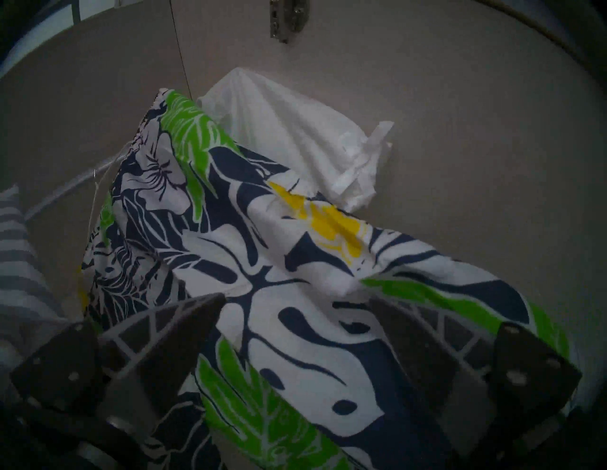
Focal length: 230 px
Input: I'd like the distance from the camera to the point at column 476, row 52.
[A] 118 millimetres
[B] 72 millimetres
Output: [A]
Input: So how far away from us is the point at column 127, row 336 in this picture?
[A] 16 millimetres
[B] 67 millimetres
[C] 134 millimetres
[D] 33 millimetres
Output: [B]
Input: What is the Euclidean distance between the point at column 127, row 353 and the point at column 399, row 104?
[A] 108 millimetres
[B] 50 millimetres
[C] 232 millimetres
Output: [C]
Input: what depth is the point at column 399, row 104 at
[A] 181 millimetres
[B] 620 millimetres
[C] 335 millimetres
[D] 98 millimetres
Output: [A]
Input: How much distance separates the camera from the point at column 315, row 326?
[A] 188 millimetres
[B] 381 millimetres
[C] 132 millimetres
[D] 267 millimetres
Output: [C]
